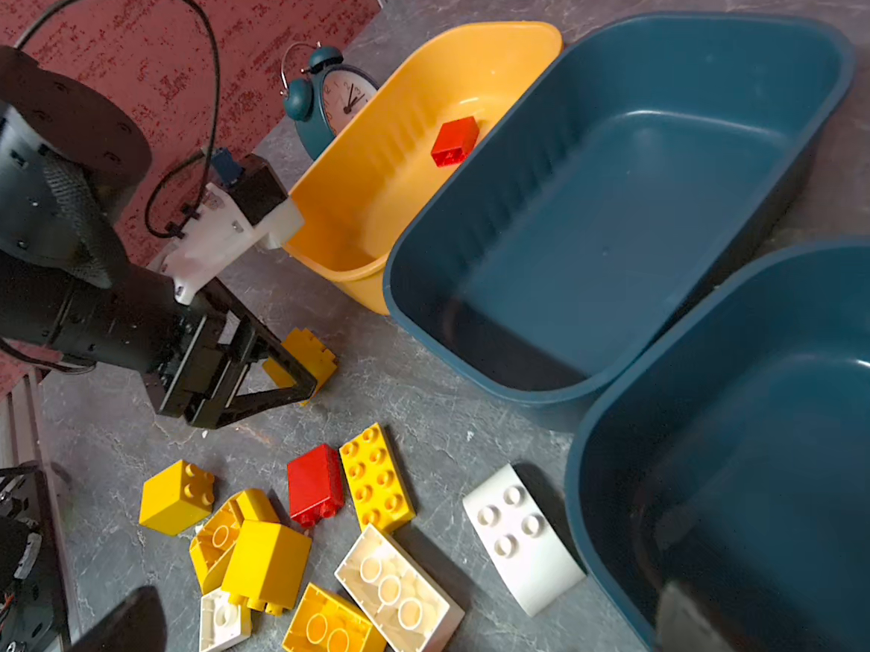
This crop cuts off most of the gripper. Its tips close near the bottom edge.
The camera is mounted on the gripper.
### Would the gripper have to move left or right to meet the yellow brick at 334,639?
left

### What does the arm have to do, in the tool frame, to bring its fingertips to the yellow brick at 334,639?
left by 33 millimeters, then down by 161 millimeters, then forward by 102 millimeters

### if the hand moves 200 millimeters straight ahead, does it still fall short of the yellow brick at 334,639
no

